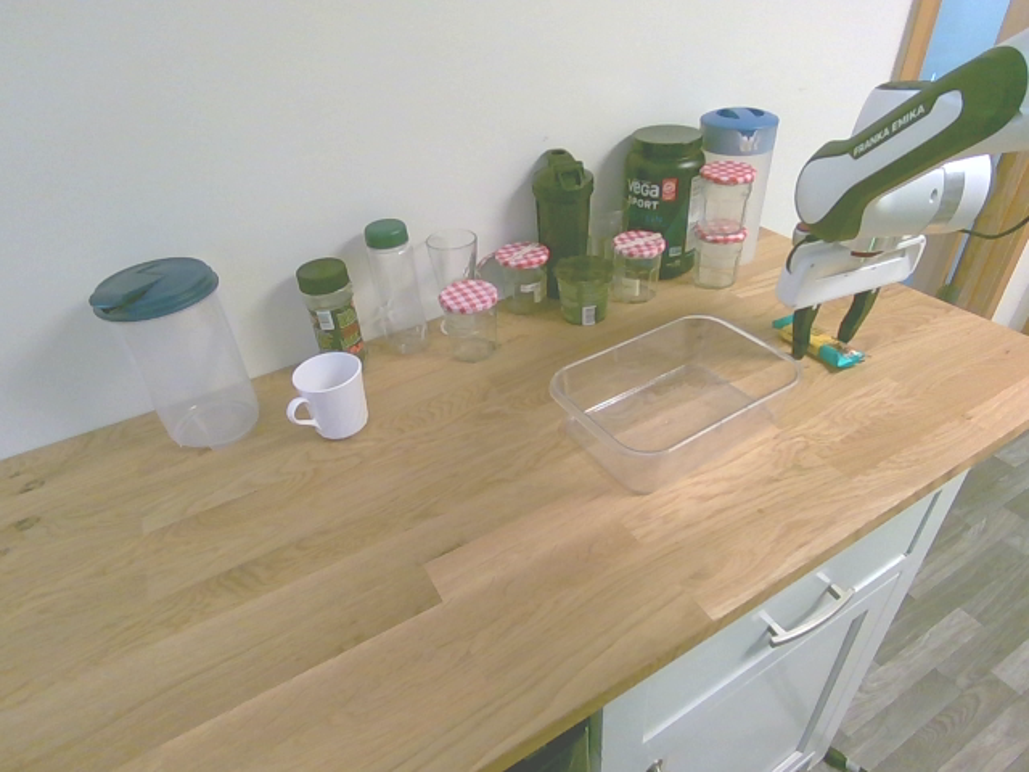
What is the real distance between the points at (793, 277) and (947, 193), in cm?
18.6
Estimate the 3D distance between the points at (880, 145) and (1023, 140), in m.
0.11
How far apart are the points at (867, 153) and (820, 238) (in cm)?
10.5
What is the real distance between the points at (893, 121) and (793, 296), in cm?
26.8
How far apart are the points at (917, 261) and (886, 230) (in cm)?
23.4
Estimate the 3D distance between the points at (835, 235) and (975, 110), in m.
0.18
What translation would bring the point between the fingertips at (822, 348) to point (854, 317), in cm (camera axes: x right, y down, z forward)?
3.4, -4.1, -2.0
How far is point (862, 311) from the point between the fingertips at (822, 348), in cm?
7.0
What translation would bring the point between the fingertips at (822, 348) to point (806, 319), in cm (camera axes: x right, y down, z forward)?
-5.4, -3.4, -6.7
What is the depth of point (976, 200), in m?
0.60
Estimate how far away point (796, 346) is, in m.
0.86
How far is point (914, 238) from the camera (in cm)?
77.0
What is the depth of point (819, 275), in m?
0.77
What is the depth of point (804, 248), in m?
0.75
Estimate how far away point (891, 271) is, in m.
0.81
